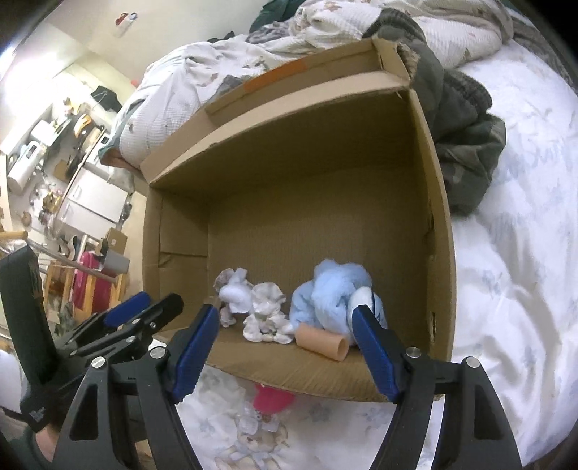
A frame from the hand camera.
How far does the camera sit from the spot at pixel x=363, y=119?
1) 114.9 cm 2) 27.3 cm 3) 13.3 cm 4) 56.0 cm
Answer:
3
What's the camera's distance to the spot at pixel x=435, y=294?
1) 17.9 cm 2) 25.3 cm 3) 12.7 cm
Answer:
3
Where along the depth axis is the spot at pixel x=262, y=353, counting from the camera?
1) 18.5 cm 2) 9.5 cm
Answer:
1
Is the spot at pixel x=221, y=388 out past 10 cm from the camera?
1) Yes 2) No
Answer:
1
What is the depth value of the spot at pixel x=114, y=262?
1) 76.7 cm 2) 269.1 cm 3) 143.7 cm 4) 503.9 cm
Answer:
3
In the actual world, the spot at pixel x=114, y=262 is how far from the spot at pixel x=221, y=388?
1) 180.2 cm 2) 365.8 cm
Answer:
1
